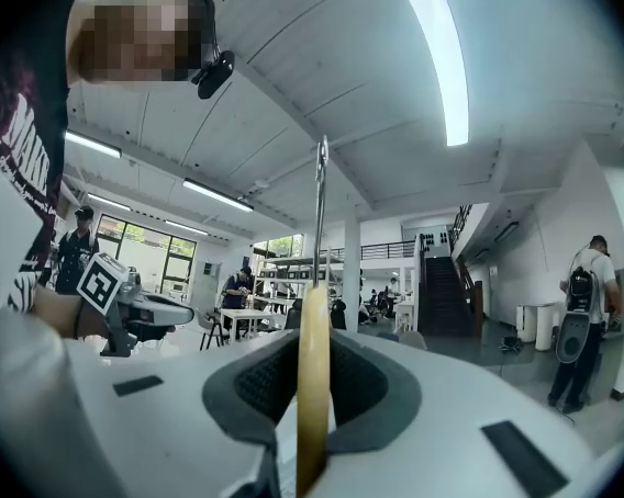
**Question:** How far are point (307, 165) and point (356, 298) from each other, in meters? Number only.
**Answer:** 2.22

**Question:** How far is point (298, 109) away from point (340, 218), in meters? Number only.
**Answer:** 2.11

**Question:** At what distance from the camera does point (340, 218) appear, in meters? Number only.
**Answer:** 3.16

